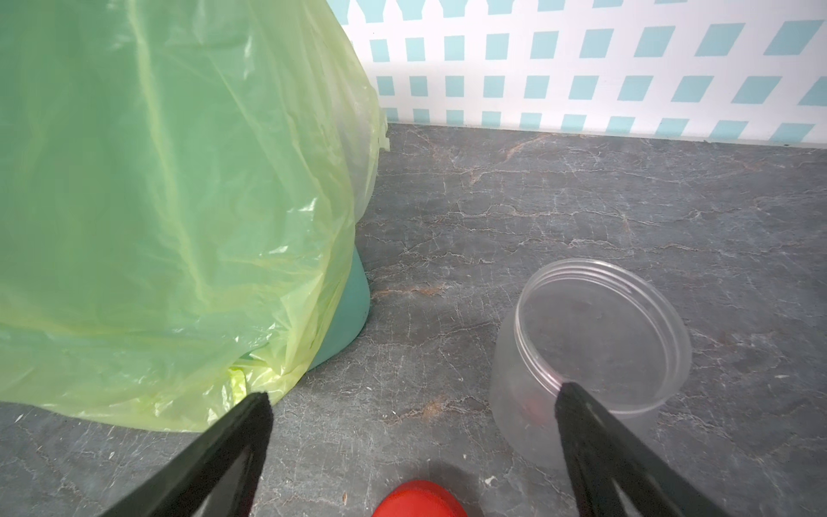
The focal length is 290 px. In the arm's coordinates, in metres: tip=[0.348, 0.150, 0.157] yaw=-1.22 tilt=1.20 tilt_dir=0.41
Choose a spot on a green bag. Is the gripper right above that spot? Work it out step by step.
Green bag: at (178, 201)
Spot straight below the gripper: (438, 476)
Offset right in the image ≈ -0.078 m
Offset up in the image ≈ 0.056 m
Image right, in the arm's axes = (cos(yaw), sin(yaw)) = (cos(-1.22), sin(-1.22)) = (0.344, -0.939)
Image up, in the arm's axes = (-sin(yaw), cos(yaw)) = (0.939, 0.344)
Move = offset right × image right + offset up × image up = -0.078 × (0.344, -0.939) + 0.056 × (0.939, 0.344) = (0.026, 0.093) m
Goal = tip + move = (0.348, 0.150) + (0.026, 0.093) = (0.374, 0.243) m
Distance to move = √(0.026² + 0.093²) = 0.097 m
Lined up (within 0.02 m)? 0.097 ≥ 0.02, so no
